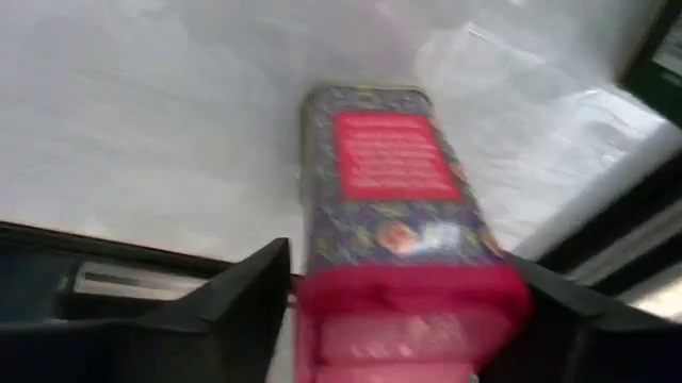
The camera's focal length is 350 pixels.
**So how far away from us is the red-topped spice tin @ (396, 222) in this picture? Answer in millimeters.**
74 mm

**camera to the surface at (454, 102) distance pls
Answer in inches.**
5.1 in

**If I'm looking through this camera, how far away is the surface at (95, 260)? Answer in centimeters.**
17.1 cm

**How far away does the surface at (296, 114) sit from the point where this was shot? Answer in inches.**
5.1 in

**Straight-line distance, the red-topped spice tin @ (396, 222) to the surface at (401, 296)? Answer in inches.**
0.7 in

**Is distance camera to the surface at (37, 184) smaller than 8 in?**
Yes

